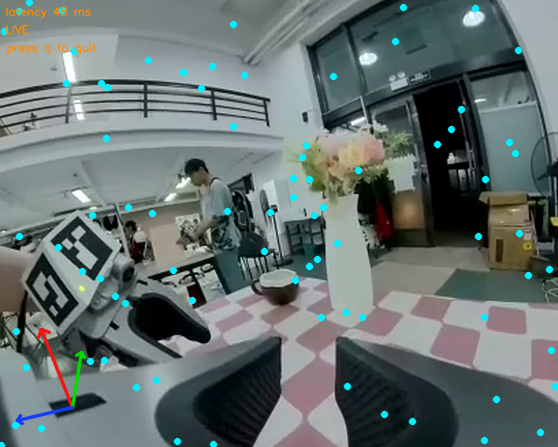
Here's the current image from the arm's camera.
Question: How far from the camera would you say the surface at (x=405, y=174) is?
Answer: 2.87 metres.

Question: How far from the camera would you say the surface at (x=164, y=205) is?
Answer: 4.51 metres.

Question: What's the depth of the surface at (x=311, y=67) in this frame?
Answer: 3.59 metres.

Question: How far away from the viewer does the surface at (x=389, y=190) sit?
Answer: 3.12 metres.

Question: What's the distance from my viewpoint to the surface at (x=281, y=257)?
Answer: 3.91 metres.

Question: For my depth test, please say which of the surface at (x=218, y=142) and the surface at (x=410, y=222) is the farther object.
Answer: The surface at (x=218, y=142).

